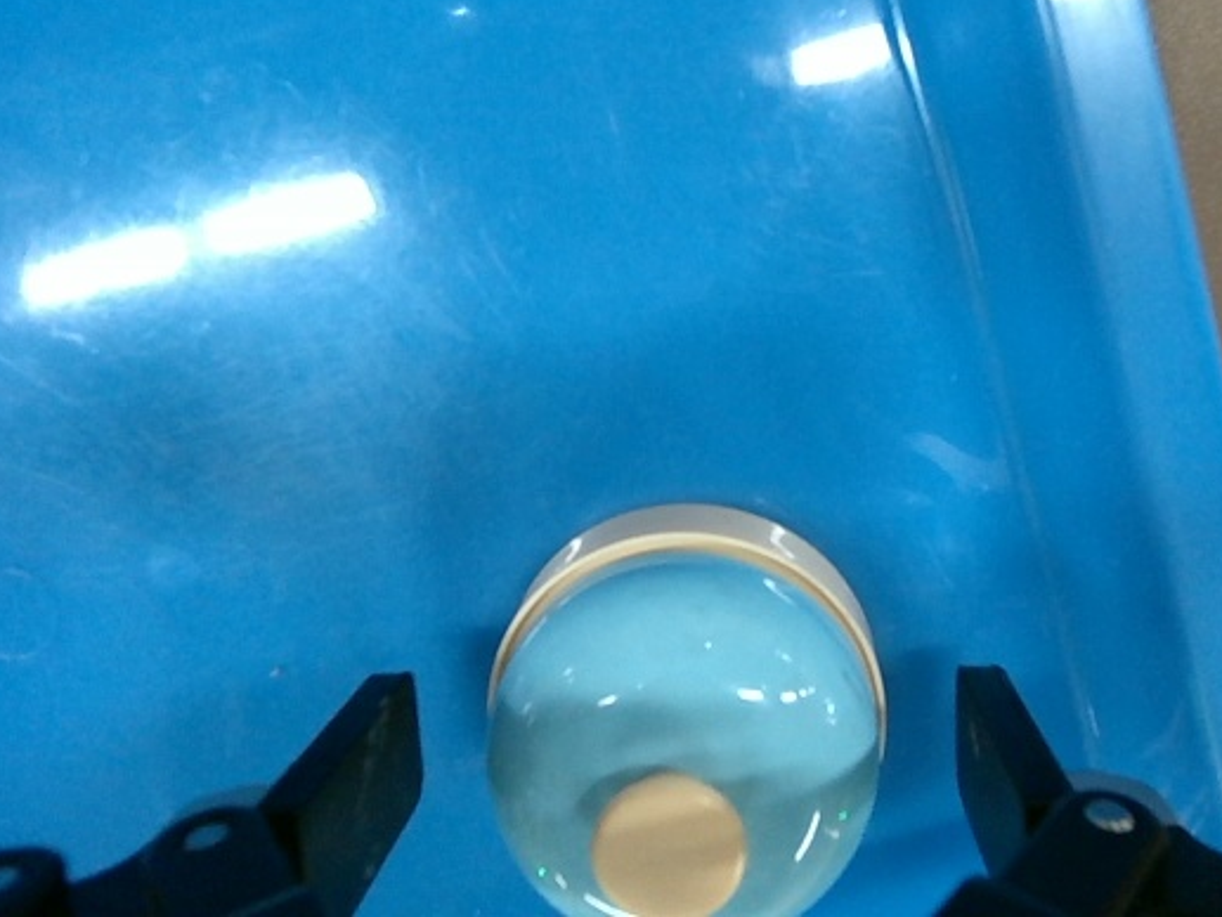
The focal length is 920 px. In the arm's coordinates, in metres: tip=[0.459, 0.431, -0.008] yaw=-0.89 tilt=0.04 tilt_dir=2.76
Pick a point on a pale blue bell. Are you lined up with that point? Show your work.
Pale blue bell: at (689, 719)
Spot straight below the gripper: (687, 686)
Error right in the image ≈ 0.004 m
Error up in the image ≈ 0.016 m (measured in the arm's xy plane; from this camera angle, the point appears below the landing spot)
Image right, in the arm's axes = (cos(yaw), sin(yaw)) = (cos(-0.89), sin(-0.89)) = (0.629, -0.777)
Image up, in the arm's axes = (-sin(yaw), cos(yaw)) = (0.777, 0.629)
Move = error right × image right + error up × image up = 0.004 × (0.629, -0.777) + 0.016 × (0.777, 0.629) = (0.015, 0.007) m
Target = tip + move = (0.459, 0.431) + (0.015, 0.007) = (0.474, 0.438) m
Distance to move = √(0.015² + 0.007²) = 0.017 m
Lined up (within 0.02 m)? 0.017 < 0.02, so yes
